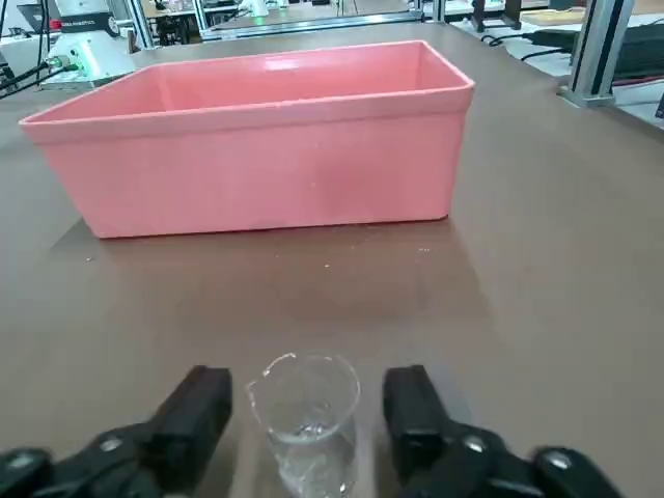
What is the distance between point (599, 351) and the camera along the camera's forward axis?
7.98 inches

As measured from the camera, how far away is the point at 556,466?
87mm

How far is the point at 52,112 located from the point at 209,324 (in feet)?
0.718

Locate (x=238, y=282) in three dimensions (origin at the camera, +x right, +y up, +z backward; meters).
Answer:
(-0.067, -0.020, -0.276)

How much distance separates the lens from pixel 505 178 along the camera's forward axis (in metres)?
0.374

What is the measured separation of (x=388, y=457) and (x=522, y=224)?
0.702 ft

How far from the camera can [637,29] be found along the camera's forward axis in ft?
2.189

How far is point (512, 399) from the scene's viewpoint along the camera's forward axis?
0.605ft

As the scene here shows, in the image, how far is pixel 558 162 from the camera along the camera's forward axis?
1.296 ft

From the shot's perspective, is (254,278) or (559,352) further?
(254,278)

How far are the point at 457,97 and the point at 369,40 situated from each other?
3.882 feet

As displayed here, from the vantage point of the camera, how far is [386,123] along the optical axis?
27.0 centimetres

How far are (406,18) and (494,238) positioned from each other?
6.437 ft

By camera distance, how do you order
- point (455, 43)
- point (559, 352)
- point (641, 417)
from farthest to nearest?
point (455, 43) → point (559, 352) → point (641, 417)

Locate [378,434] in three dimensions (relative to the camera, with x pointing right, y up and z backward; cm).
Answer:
(1.9, -8.0, -17.6)

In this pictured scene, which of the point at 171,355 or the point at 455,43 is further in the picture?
the point at 455,43

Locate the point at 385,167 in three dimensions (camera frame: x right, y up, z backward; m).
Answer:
(0.036, 0.062, -0.291)

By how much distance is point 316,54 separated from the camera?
1.503ft

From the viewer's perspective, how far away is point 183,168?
0.294 meters

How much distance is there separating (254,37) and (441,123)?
159.8cm

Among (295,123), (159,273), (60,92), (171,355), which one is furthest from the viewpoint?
(60,92)

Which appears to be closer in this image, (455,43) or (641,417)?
(641,417)

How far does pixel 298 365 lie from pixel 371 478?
0.069 metres
